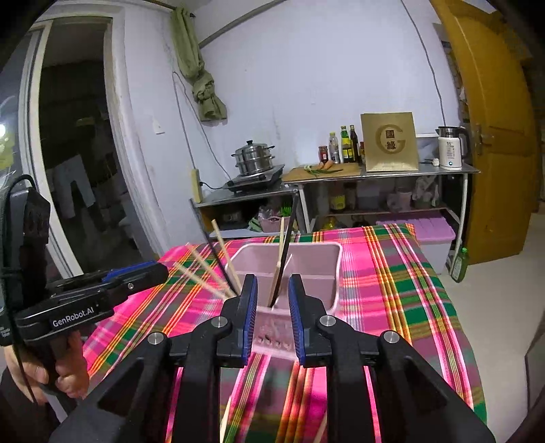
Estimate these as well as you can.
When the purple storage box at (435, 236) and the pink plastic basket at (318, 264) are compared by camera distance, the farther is the purple storage box.
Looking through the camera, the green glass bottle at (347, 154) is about 1.315 m away.
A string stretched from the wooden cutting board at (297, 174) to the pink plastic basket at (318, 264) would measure 1.011 m.
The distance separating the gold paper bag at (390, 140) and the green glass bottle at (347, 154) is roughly 0.472 m.
